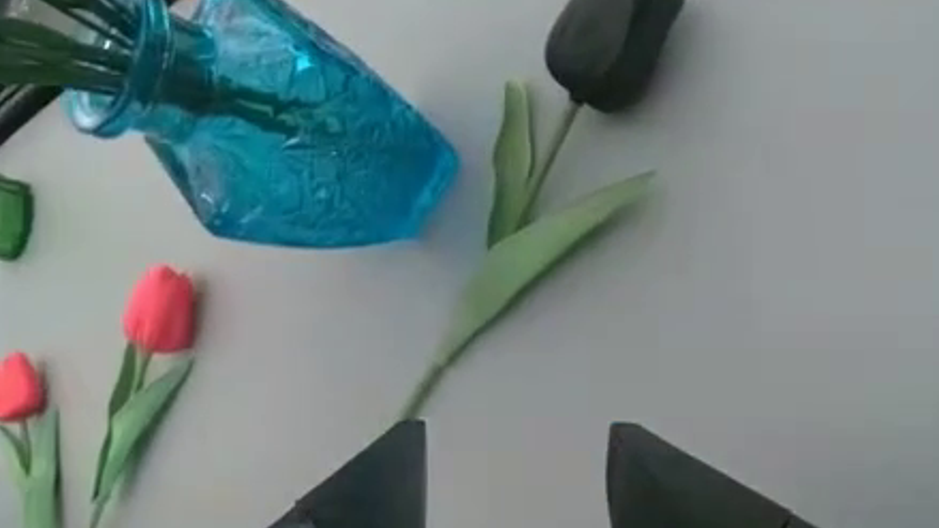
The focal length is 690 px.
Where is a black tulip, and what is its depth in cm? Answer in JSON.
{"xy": [612, 28], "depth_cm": 20.8}
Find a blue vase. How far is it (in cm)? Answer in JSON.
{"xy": [294, 129], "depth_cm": 21.1}
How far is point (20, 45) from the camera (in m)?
0.161
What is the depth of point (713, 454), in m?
0.201
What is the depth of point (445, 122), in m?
0.282
